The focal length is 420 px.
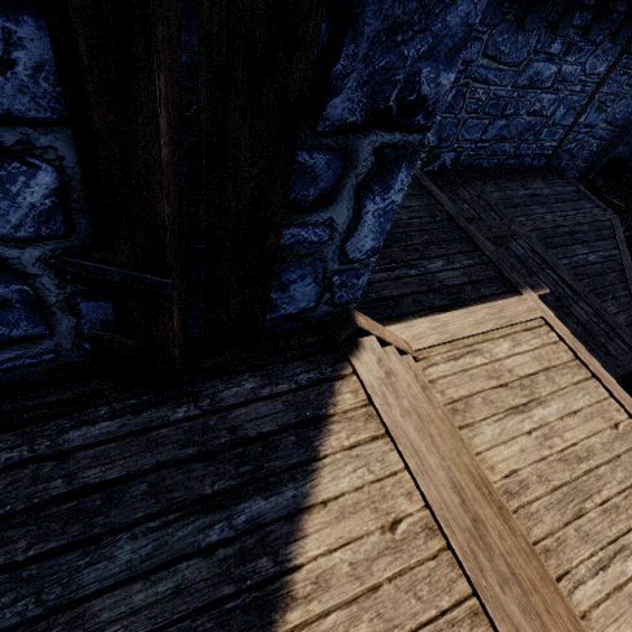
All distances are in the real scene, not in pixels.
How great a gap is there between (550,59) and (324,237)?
10.1m

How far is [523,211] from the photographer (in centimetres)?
1018

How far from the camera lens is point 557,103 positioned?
412 inches

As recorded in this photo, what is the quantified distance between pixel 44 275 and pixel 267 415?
1341 mm

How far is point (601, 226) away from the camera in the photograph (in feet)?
34.7

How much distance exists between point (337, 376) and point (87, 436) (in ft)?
4.86

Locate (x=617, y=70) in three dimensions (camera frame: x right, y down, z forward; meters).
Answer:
(7.55, -6.12, 10.48)

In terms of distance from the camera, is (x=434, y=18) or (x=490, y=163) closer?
(x=434, y=18)

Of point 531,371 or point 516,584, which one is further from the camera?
point 531,371

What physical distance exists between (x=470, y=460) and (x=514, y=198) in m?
9.38

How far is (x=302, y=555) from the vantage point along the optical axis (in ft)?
6.63

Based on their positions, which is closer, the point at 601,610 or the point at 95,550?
the point at 95,550

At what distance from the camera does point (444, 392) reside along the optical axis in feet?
11.6

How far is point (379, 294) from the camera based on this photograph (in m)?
4.15

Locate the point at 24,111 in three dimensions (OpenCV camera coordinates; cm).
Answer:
(-92, -65, 134)

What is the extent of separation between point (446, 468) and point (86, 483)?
195 centimetres

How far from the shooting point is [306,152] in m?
1.88

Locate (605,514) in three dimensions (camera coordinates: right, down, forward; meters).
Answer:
(2.21, 1.51, 3.10)

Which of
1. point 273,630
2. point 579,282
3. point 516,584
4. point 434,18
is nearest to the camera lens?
point 434,18

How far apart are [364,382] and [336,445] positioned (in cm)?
48

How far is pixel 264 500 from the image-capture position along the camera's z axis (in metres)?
2.15

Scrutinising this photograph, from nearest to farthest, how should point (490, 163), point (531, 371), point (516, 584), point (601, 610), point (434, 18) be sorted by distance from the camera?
point (434, 18), point (516, 584), point (601, 610), point (531, 371), point (490, 163)

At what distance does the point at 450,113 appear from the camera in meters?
9.35
